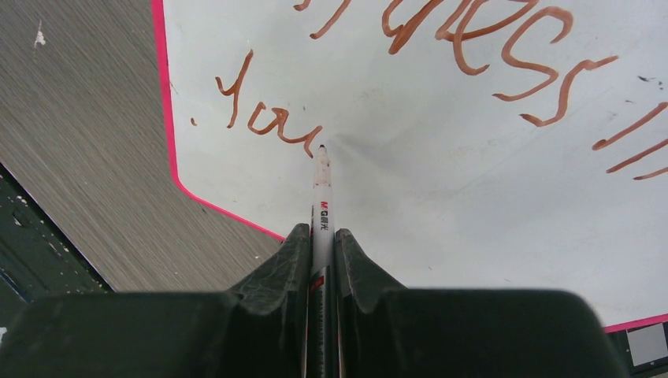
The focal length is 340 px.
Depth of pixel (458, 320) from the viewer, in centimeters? ~3.2 centimeters
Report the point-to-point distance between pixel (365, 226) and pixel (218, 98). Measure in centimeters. ~12.5 centimeters
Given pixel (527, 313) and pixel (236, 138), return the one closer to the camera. pixel (527, 313)
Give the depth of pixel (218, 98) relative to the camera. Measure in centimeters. ~20.2 centimeters
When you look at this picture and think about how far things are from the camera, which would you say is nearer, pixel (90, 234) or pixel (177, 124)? pixel (177, 124)
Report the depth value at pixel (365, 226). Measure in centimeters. ~23.5 centimeters
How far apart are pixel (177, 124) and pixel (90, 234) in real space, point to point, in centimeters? ~17.0 centimeters
